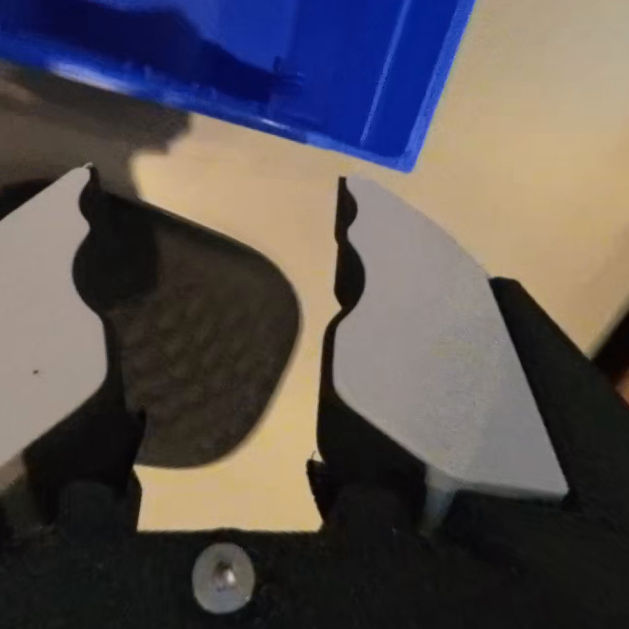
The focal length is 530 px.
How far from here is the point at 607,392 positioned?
81 mm

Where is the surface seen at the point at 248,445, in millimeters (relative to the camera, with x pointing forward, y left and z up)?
(338, 44, -76)

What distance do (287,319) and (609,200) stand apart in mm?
273

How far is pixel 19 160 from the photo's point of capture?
0.206 metres

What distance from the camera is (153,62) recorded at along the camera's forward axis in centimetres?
21.5

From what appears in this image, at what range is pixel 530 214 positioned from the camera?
383 millimetres

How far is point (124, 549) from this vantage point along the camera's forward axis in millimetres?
53

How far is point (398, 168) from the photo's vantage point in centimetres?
18.5

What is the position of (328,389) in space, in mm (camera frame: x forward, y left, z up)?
(78, -1, -10)

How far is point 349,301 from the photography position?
105 mm

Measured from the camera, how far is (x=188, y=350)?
272 millimetres

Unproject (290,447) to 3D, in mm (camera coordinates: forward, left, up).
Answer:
(355, 20, -79)

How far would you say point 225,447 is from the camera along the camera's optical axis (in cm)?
30.7

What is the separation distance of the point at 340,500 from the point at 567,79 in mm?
372
